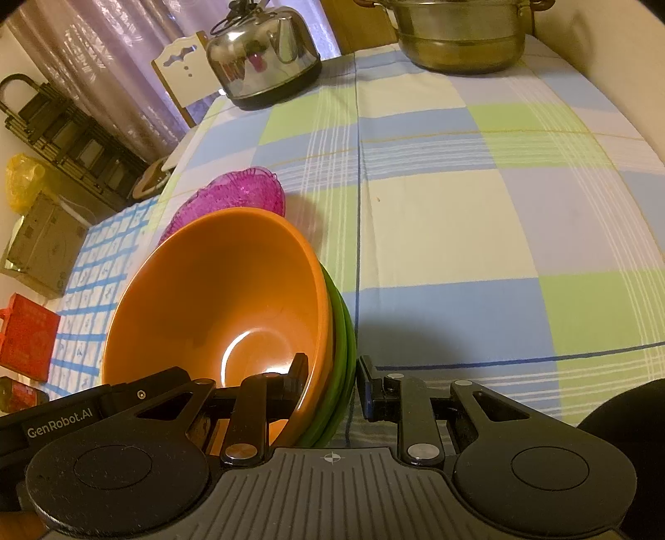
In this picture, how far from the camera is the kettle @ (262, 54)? Maybe 18.0 inches.
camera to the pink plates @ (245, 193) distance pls It's about 14.2 inches away.
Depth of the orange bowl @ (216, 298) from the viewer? Roughly 7.1 inches from the viewpoint.
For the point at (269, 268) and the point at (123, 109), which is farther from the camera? It would be the point at (123, 109).
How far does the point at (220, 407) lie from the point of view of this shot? Its depth is about 3.3 inches.
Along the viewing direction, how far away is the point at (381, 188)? It's roughly 13.5 inches from the lens.
